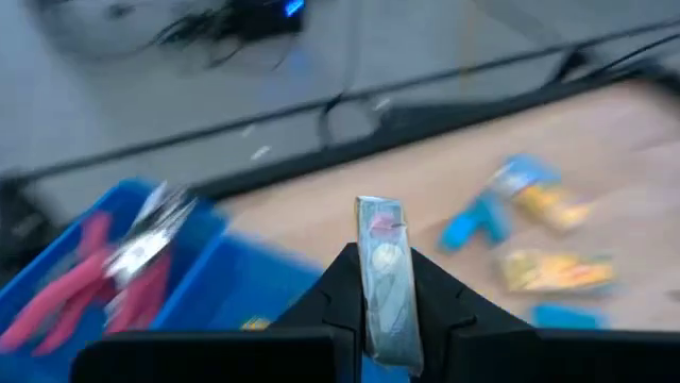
the small yellow box at (558, 271) estimated length (cm) = 11.1
measured depth of the small yellow box at (558, 271) (cm) = 32.3
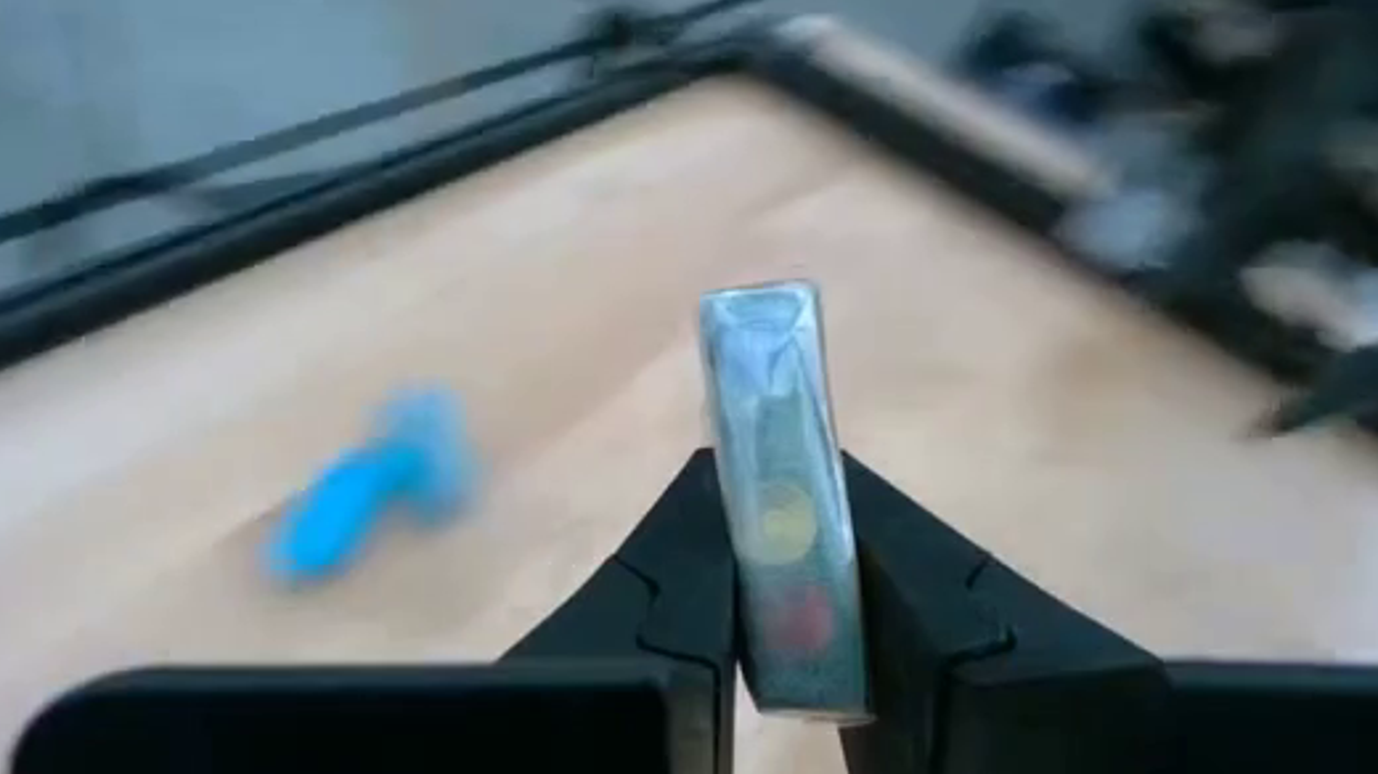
the block at (772, 494) estimated length (cm) = 4.0
measured depth of the block at (772, 494) (cm) = 7.9
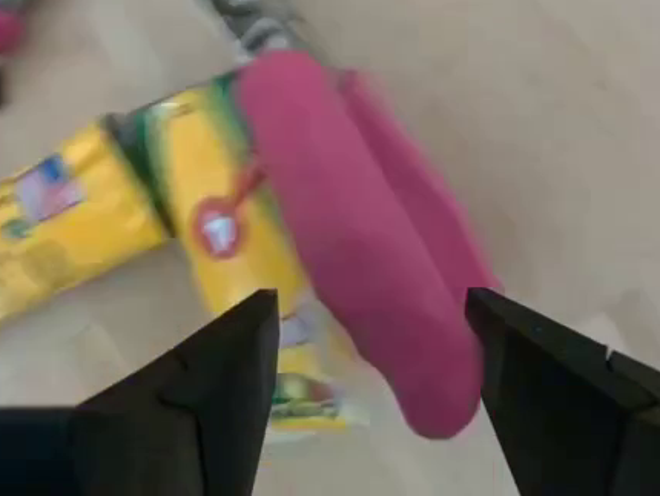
the pink handles at (421, 373) estimated length (cm) = 7.8
measured depth of the yellow box at (29, 235) (cm) = 12.5
